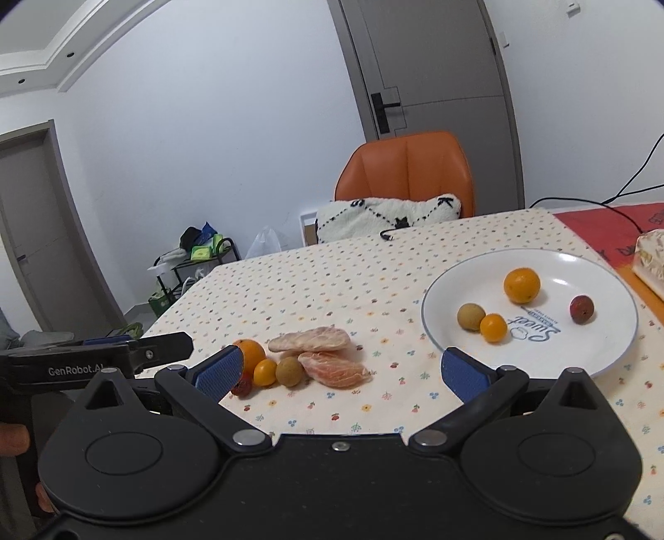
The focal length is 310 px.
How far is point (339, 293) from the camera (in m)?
0.426
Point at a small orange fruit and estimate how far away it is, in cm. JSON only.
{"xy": [522, 283], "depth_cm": 27.3}
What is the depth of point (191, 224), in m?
2.048
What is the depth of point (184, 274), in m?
2.029
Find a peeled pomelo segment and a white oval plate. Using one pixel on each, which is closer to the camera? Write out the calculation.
Peeled pomelo segment: at (335, 372), depth ≈ 25.9 cm
White oval plate: at (543, 342), depth ≈ 23.2 cm
Comparison: 23.2 < 25.9
Closer to the camera: white oval plate
